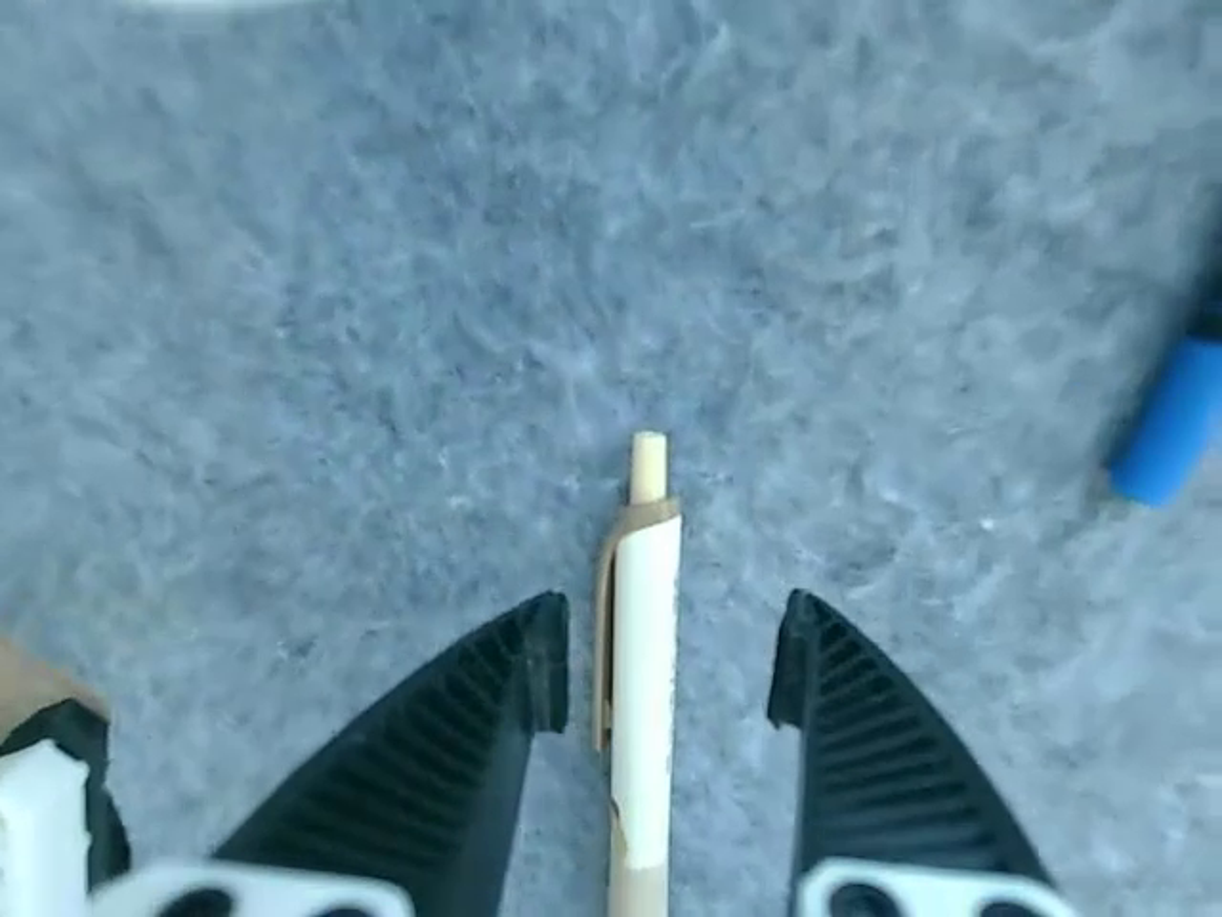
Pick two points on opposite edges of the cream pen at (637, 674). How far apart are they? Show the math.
Real span: about 1.3 cm
Opposite edges: (595, 673), (675, 675)
Apparent span = sqrt((675 - 595)^2 + (675 - 673)^2) = 80 px
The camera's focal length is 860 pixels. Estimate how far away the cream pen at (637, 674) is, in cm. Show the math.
Depth = focal length * real span / apparent span = 860 * 1.3 / 80 = 14.0 cm
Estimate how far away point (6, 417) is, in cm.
14.9
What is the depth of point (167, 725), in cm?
16.2
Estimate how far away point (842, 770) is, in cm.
9.1
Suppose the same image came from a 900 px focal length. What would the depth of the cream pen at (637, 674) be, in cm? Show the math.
Depth = focal length * real span / apparent span = 900 * 1.3 / 80 = 14.6 cm
